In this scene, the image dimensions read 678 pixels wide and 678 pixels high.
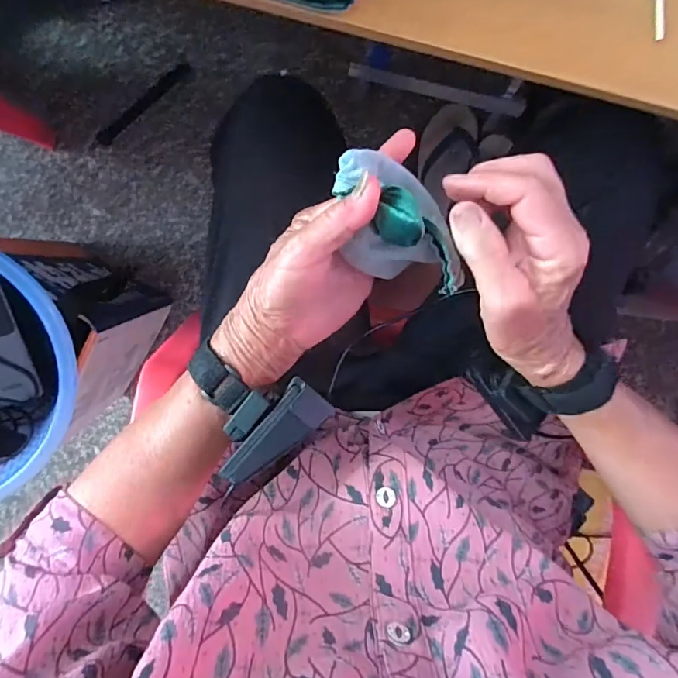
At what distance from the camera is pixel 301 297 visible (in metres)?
0.299

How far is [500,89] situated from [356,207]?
2.004 ft

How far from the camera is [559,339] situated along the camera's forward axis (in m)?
0.297

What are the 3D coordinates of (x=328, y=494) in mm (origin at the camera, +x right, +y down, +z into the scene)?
(-9, 108, 341)

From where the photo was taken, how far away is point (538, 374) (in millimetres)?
312

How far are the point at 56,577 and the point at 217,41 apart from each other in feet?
2.610

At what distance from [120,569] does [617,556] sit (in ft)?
1.278

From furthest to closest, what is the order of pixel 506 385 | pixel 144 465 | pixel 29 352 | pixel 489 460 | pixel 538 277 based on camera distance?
pixel 29 352 > pixel 489 460 > pixel 506 385 > pixel 144 465 > pixel 538 277

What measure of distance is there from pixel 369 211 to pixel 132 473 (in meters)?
0.219

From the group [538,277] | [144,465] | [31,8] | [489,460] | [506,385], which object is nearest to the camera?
[538,277]

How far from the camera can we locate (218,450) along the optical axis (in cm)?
31.1

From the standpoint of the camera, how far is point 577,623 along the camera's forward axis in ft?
0.982

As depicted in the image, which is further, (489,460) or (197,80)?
(197,80)

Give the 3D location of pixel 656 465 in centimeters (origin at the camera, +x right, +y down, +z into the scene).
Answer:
(20.8, 8.1, 32.8)

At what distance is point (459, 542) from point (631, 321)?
2.368 ft

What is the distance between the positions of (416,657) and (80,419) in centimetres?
50.1

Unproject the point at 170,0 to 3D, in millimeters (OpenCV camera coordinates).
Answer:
(-279, -559, 709)

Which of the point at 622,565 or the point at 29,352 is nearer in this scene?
the point at 622,565

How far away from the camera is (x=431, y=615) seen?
11.15 inches

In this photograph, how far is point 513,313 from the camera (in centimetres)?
26.5

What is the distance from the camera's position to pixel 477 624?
255 millimetres

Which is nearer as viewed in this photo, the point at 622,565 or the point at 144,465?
the point at 144,465

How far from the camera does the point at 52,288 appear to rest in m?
0.515
